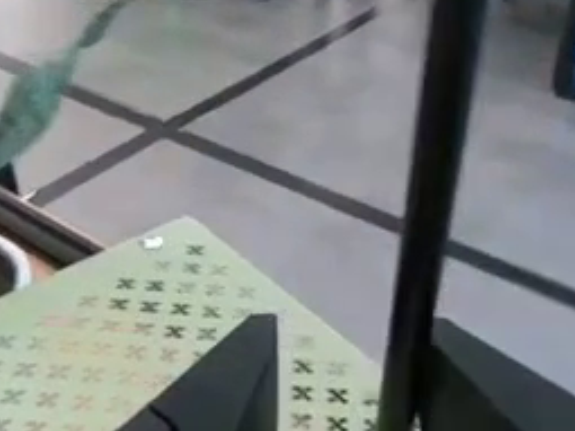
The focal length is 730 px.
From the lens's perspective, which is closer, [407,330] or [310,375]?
[407,330]

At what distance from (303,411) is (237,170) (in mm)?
1955

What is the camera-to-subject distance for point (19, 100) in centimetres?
31.5

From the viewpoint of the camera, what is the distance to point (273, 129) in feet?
7.734

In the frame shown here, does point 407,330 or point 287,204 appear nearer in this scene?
point 407,330

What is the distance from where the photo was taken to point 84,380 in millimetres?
234

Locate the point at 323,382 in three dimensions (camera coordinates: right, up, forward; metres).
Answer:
(0.012, -0.053, 0.234)

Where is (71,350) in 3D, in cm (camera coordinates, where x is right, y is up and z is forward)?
(-7.2, -4.5, 24.4)

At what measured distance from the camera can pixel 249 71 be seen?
270.6 cm

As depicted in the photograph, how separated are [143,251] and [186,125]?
211.4cm

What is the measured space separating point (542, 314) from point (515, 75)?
1313 mm

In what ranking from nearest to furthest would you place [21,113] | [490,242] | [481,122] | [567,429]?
[567,429], [21,113], [490,242], [481,122]

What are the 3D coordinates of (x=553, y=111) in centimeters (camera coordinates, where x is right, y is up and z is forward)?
(91.9, 35.8, 252.8)

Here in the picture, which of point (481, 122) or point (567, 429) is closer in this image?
point (567, 429)

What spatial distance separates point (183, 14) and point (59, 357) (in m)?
3.025

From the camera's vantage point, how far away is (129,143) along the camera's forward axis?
7.422 feet

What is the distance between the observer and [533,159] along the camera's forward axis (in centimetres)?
227.4

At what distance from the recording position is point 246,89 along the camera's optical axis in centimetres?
258.6

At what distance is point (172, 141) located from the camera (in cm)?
228.1

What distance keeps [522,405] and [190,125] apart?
7.655 ft

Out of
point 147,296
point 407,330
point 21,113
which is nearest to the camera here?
point 407,330

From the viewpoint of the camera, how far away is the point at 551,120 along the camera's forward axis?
248.2 centimetres

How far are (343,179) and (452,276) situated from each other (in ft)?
1.577
